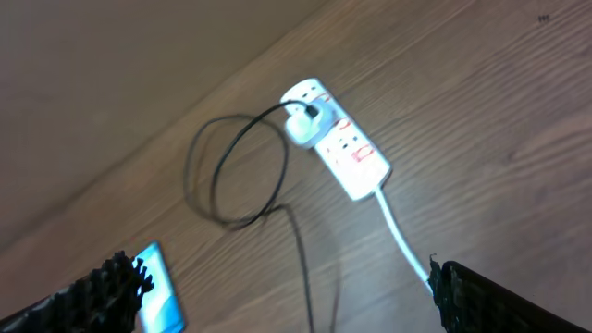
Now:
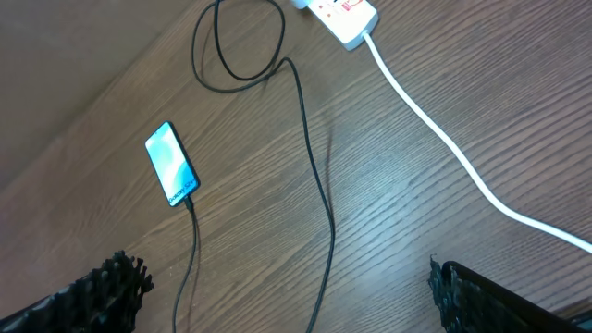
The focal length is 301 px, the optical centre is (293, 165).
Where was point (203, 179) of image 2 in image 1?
[190, 321]
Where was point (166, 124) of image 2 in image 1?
[153, 245]
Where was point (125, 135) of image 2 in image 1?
[107, 247]
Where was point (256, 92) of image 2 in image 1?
[255, 227]
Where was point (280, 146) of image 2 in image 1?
[280, 300]
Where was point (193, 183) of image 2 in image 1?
[180, 326]
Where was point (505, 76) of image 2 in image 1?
[535, 267]
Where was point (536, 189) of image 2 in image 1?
out of view
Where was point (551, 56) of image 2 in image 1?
[588, 255]
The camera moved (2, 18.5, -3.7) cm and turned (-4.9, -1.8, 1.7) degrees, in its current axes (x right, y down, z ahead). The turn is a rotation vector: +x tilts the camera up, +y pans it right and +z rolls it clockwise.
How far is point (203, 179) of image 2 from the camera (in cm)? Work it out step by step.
Same point in image 1: (190, 321)
Lens distortion: small
Without the rotation = (190, 321) rotated by (4.9, 1.8, -1.7) degrees = (208, 291)
Disparity in y = 291 − 179 = 112 px
Pixels from centre = 291 − 165 = 126 px
Depth = (focal length × move down − pixels from centre × move ahead) / disparity = (301 × 18.5 − 126 × (-3.7)) / 112 = (5568.5 − (-466.2)) / 112 = 6034.7 / 112 = 53.9 cm
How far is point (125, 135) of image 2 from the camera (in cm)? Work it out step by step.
Same point in image 1: (107, 247)
Lens distortion: small
Without the rotation = (107, 247) rotated by (4.9, 1.8, -1.7) degrees = (125, 224)
Disparity in y = 224 − 135 = 89 px
Pixels from centre = 224 − 165 = 59 px
Depth = (focal length × move down − pixels from centre × move ahead) / disparity = (301 × 18.5 − 59 × (-3.7)) / 89 = (5568.5 − (-218.3)) / 89 = 5786.8 / 89 = 65.0 cm
